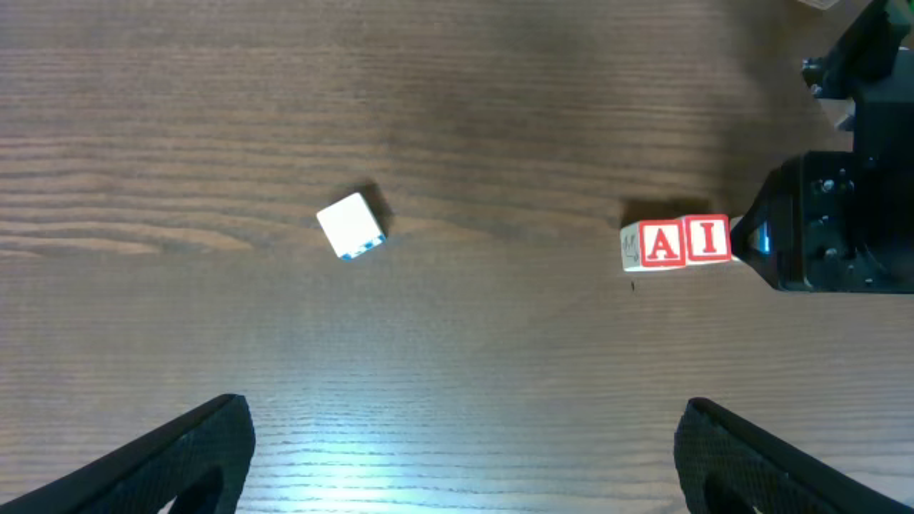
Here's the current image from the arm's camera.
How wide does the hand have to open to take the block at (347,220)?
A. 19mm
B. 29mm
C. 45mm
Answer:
B.
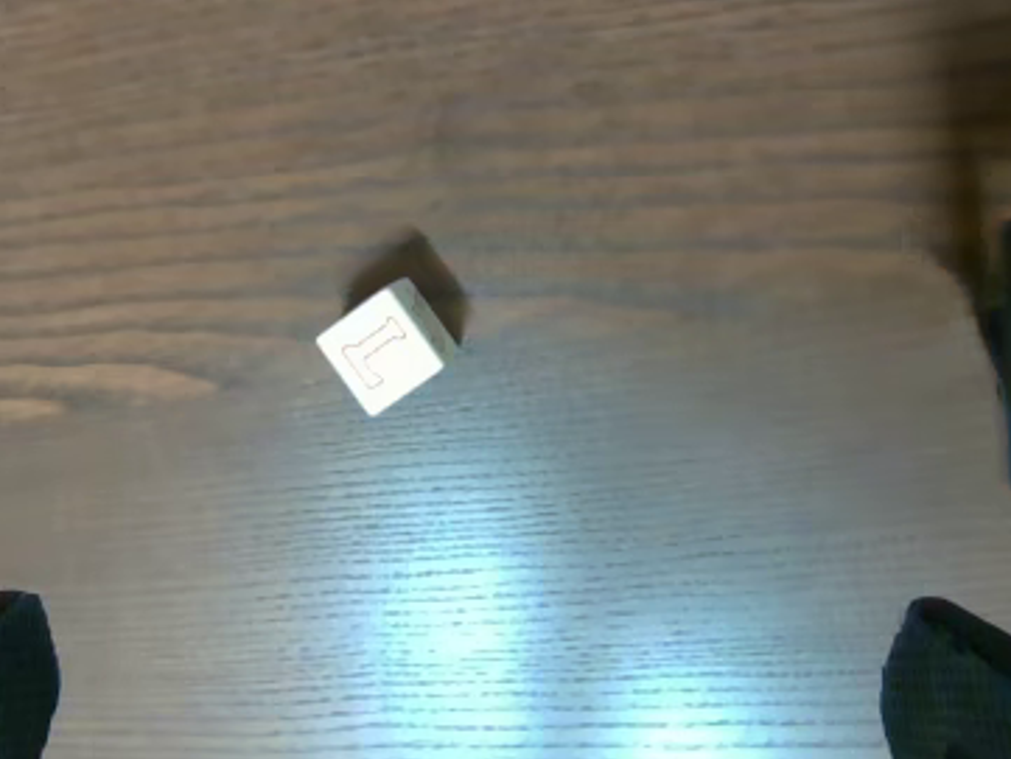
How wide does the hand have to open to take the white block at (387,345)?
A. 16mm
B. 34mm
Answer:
B.
